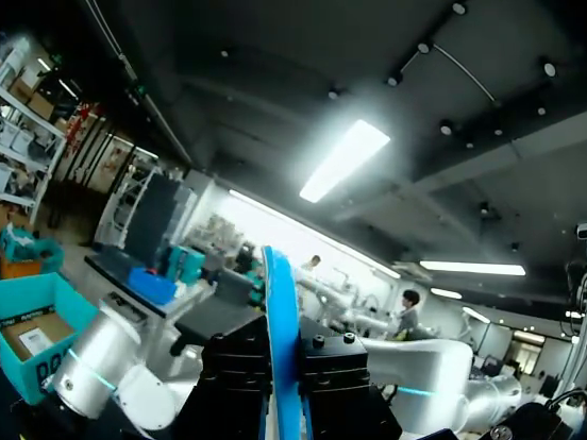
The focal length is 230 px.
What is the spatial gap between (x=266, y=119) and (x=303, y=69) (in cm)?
109.5

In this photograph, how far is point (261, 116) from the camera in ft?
9.34

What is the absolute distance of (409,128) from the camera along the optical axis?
1.94m

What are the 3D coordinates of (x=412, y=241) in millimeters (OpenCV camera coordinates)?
(2381, 400, 4056)

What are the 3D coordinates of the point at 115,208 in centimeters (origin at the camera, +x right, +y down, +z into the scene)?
(-367.6, -30.9, 359.1)

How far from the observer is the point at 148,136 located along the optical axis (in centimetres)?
410.8

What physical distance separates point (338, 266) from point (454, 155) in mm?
3742

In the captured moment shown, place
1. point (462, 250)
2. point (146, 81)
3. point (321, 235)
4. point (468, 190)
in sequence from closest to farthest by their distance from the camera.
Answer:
point (468, 190)
point (146, 81)
point (462, 250)
point (321, 235)

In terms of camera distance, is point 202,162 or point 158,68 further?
point 202,162

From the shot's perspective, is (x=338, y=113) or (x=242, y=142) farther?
(x=242, y=142)

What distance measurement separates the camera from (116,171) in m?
3.63

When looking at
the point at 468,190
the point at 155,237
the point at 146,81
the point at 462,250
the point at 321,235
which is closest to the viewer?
the point at 155,237

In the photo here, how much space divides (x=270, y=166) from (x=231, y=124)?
1095 millimetres

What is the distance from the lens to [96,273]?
115.6 cm

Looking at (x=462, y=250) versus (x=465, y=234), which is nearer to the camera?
(x=465, y=234)

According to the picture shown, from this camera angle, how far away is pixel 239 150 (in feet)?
13.18

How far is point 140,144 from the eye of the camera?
398.2 centimetres

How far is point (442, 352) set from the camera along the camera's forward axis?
238 millimetres

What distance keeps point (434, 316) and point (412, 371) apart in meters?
6.18

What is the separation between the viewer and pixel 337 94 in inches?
79.23

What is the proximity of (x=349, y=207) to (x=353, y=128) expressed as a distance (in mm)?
2192

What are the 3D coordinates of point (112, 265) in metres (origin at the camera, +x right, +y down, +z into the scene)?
(-1.409, 0.325, 1.305)

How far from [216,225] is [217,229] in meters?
0.08
